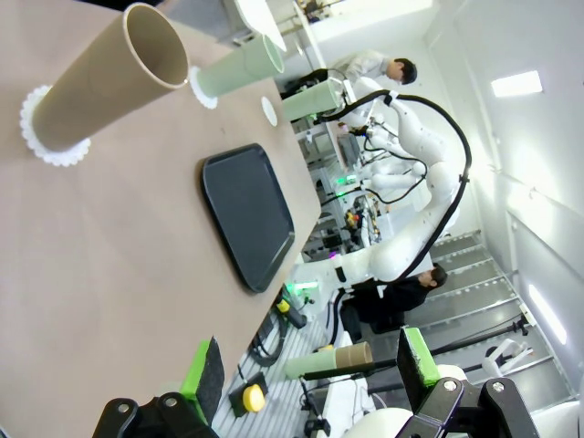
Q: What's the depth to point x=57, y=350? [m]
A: 0.23 metres
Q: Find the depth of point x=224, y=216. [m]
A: 0.57 metres
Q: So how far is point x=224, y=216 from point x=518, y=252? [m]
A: 4.17 metres
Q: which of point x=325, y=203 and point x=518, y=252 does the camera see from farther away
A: Point x=518, y=252
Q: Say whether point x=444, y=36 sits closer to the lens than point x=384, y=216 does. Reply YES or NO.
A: NO
